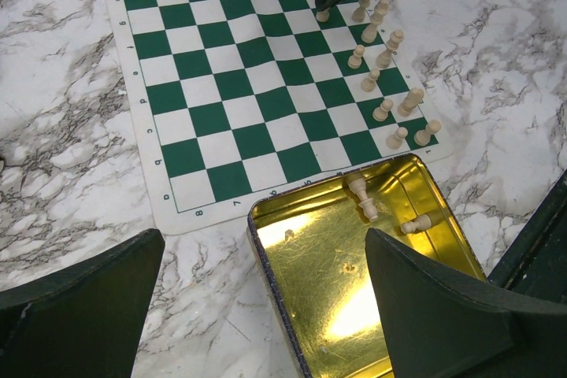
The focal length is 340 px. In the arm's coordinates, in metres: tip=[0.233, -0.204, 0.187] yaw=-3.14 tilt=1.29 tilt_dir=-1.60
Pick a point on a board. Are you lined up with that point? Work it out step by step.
Board: pixel (252, 106)
Going straight down, the gripper lands at: (247, 290)
Error right in the picture ~ -0.002 m
Error up in the picture ~ 0.193 m
Picture right, in the arm's axes = (cos(yaw), sin(yaw)) = (cos(-3.14), sin(-3.14)) = (-1.000, -0.002)
Picture up, in the arm's axes = (-sin(yaw), cos(yaw)) = (0.002, -1.000)
Move = error right * picture right + error up * picture up = -0.002 * (-1.000, -0.002) + 0.193 * (0.002, -1.000) = (0.002, -0.193) m
New position = tip + move = (0.233, -0.204) + (0.002, -0.193) = (0.235, -0.397) m
Distance to move = sqrt(0.002**2 + (-0.193)**2) = 0.193 m
Lined up (within 0.02 m)? 0.193 >= 0.02, so no
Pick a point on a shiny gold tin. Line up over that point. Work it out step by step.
Shiny gold tin: pixel (309, 224)
Going straight down, the gripper lands at: (247, 290)
Error right in the picture ~ 0.058 m
Error up in the picture ~ 0.062 m
Picture right, in the arm's axes = (cos(yaw), sin(yaw)) = (cos(-3.14), sin(-3.14)) = (-1.000, -0.002)
Picture up, in the arm's axes = (-sin(yaw), cos(yaw)) = (0.002, -1.000)
Move = error right * picture right + error up * picture up = 0.058 * (-1.000, -0.002) + 0.062 * (0.002, -1.000) = (-0.058, -0.062) m
New position = tip + move = (0.233, -0.204) + (-0.058, -0.062) = (0.175, -0.266) m
Distance to move = sqrt((-0.058)**2 + (-0.062)**2) = 0.085 m
Lined up to begin with (within 0.02 m)? 0.085 >= 0.02, so no
